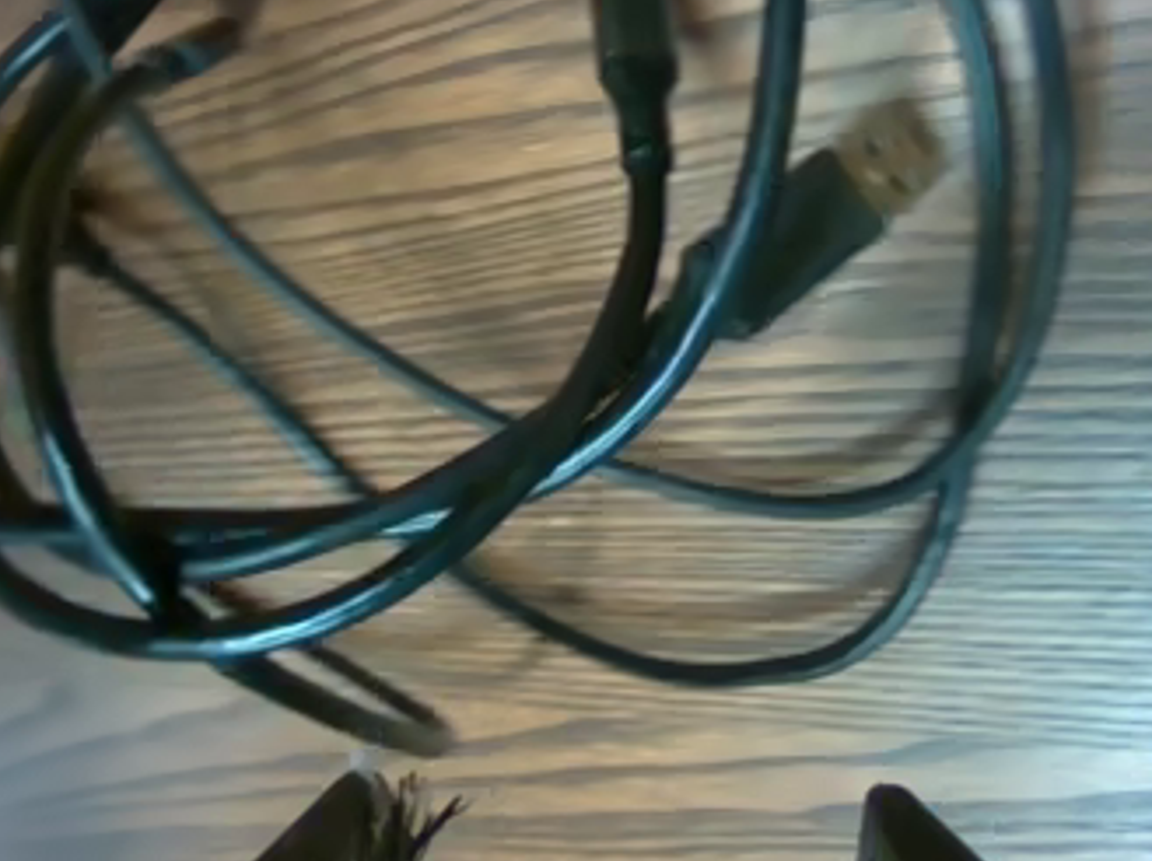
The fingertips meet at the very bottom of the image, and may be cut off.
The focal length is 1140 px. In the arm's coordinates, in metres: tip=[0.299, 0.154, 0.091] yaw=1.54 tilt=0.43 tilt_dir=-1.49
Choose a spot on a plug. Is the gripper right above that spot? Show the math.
Plug: pixel (856, 183)
Going straight down, the gripper lands at: (918, 381)
Offset right in the image ≈ -0.012 m
Offset up in the image ≈ 0.032 m
Image right, in the arm's axes = (cos(yaw), sin(yaw)) = (cos(1.54), sin(1.54)) = (0.031, 1.000)
Image up, in the arm's axes = (-sin(yaw), cos(yaw)) = (-1.000, 0.031)
Move = offset right · image right + offset up · image up = -0.012 · (0.031, 1.000) + 0.032 · (-1.000, 0.031) = (-0.032, -0.011) m
Goal = tip + move = (0.299, 0.154) + (-0.032, -0.011) = (0.267, 0.143) m
Distance to move = √((-0.032)² + (-0.011)²) = 0.034 m
Lined up (within 0.02 m)? 0.034 ≥ 0.02, so no
